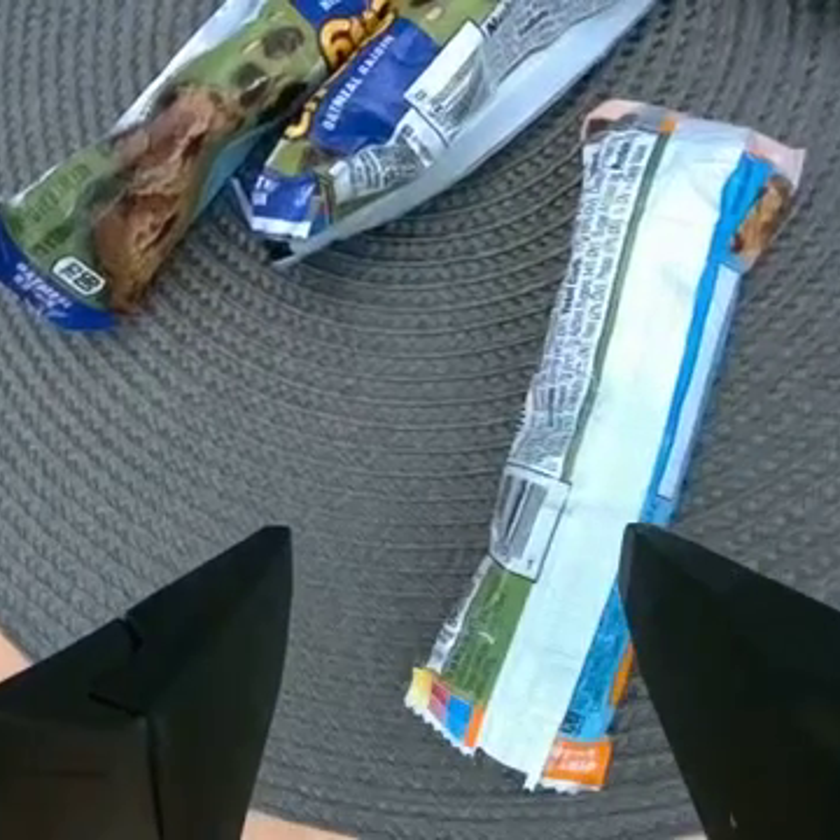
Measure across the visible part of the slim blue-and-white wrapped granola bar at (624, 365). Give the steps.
Actual span ≈ 12.9 cm
Edge pixels: (499, 761), (703, 119)
Span in the image = √((703 − 499)² + (761 − 119)²) = 674 px
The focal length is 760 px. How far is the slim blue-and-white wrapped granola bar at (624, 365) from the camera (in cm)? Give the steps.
Distance from the camera = focal length × actual span ÷ span in the image = 760 × 12.9 ÷ 674 = 14.5 cm
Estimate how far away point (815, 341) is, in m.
0.150
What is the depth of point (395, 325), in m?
0.169
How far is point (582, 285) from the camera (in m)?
0.143
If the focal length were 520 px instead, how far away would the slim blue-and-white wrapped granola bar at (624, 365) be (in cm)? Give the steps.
Distance from the camera = focal length × actual span ÷ span in the image = 520 × 12.9 ÷ 674 = 10.0 cm
